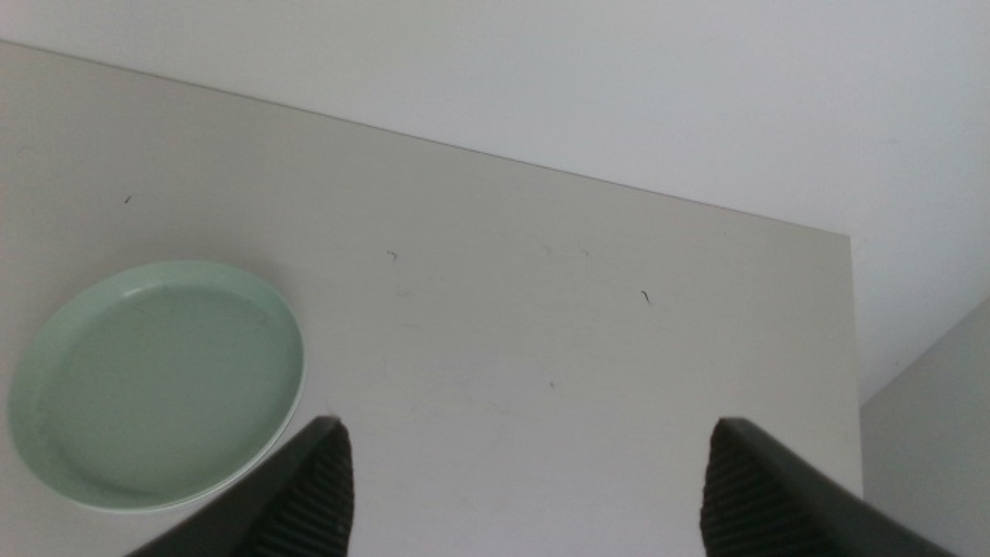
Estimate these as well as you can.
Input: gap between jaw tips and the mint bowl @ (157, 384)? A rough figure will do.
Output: 44 centimetres
